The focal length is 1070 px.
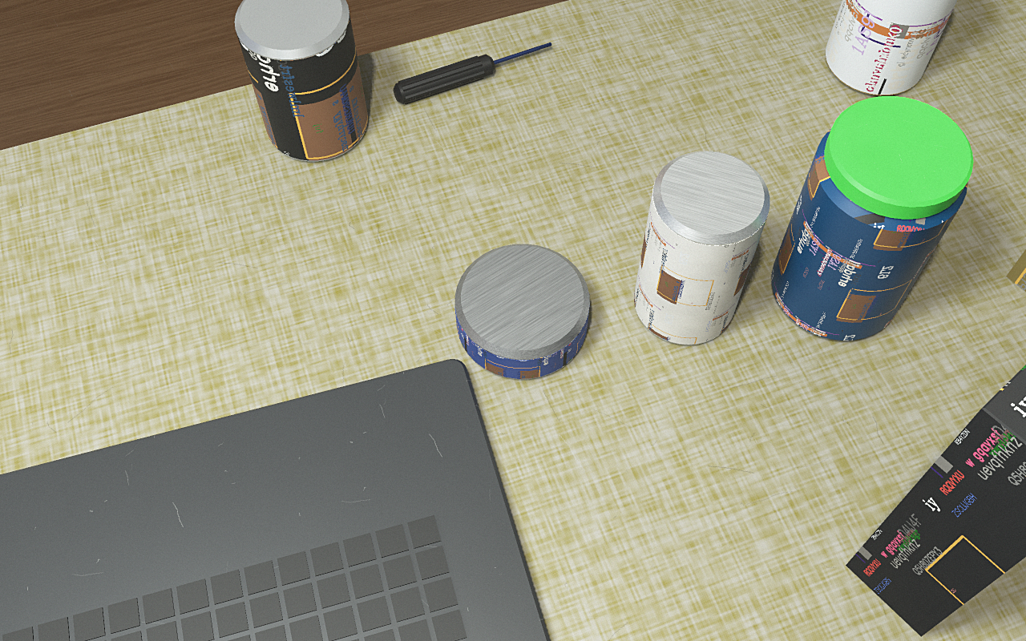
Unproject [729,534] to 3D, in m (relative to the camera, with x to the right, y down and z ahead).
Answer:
(0.127, 0.125, 0.630)

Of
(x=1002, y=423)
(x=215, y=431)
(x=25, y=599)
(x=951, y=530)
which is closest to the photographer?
(x=1002, y=423)

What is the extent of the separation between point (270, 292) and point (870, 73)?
0.455m

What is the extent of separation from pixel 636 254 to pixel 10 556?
428 millimetres

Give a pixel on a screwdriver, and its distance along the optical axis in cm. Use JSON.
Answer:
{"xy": [450, 76], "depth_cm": 79.1}

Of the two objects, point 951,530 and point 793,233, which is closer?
point 951,530

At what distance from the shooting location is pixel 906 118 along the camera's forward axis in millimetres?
598

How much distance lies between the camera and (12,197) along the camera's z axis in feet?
2.475

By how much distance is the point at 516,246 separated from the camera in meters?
0.690

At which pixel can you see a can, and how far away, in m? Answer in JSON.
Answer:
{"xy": [699, 245], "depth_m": 0.593}

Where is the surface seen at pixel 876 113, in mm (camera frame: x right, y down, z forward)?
(203, -116, 599)

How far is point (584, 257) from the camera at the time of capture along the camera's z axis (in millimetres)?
728

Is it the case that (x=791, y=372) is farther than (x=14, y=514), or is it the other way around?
(x=791, y=372)

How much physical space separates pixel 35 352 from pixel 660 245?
404 mm

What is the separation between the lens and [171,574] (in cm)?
60.6

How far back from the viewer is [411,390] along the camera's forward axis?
0.664 metres

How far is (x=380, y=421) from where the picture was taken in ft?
2.144

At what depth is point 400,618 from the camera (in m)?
0.592

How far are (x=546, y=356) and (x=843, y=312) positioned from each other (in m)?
0.185
